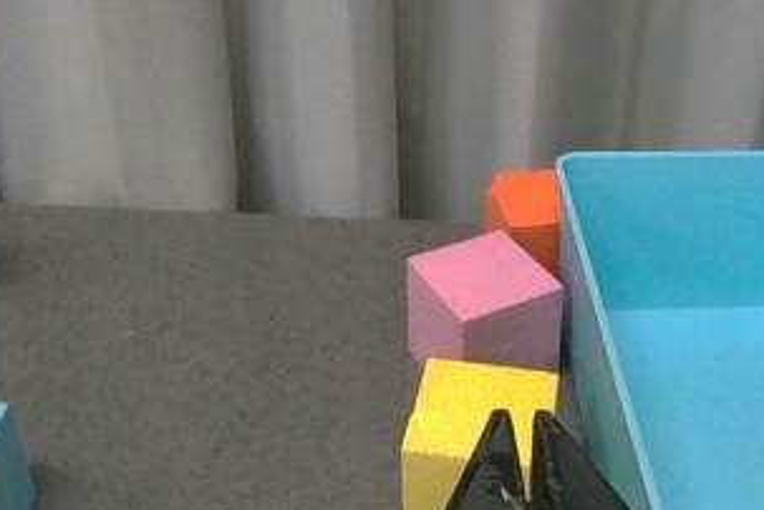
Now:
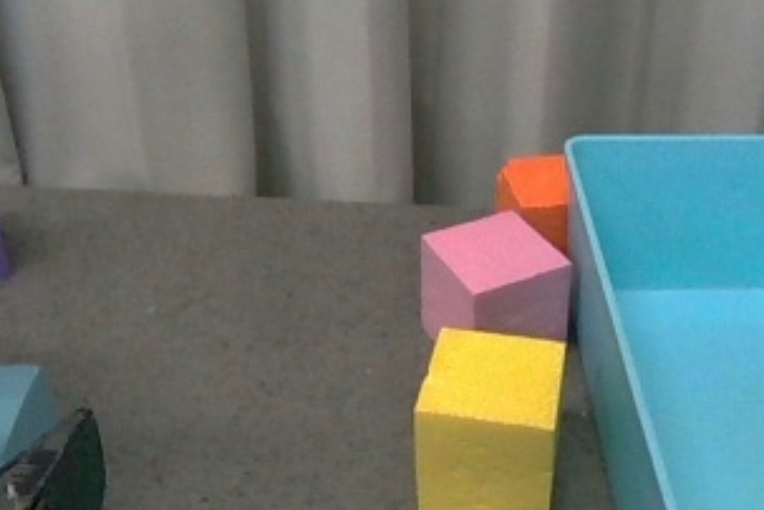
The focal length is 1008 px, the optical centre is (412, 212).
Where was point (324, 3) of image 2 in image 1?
[304, 14]
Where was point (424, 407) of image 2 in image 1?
[411, 446]
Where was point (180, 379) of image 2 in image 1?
[157, 410]
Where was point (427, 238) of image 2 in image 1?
[414, 260]
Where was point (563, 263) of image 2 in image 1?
[555, 287]
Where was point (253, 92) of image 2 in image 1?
[233, 104]
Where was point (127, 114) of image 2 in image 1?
[102, 129]
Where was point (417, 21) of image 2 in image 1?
[401, 31]
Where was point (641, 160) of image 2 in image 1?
[634, 176]
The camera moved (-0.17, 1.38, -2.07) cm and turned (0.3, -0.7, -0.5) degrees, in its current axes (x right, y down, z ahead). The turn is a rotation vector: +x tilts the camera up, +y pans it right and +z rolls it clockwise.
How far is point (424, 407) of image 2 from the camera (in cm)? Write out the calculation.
In image 1: (411, 446)
Lens distortion: small
Corrected for the turn = (411, 446) rotated by (-0.3, 0.7, 0.5) degrees = (421, 452)
Shift in y = 452 - 407 = 45 px
Pixels from centre = 452 - 212 = 240 px
Depth = (focal length × move down - pixels from centre × move ahead) / shift = (1008 × 1.38 - 240 × (-2.07)) / 45 = (1391.04 - (-496.8)) / 45 = 1887.84 / 45 = 42.0 cm
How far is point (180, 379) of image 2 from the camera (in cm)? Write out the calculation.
In image 1: (157, 410)
Lens distortion: small
Corrected for the turn = (157, 410) rotated by (-0.3, 0.7, 0.5) degrees = (168, 413)
Shift in y = 413 - 379 = 34 px
Pixels from centre = 413 - 212 = 201 px
Depth = (focal length × move down - pixels from centre × move ahead) / shift = (1008 × 1.38 - 201 × (-2.07)) / 34 = (1391.04 - (-416.07)) / 34 = 1807.11 / 34 = 53.2 cm
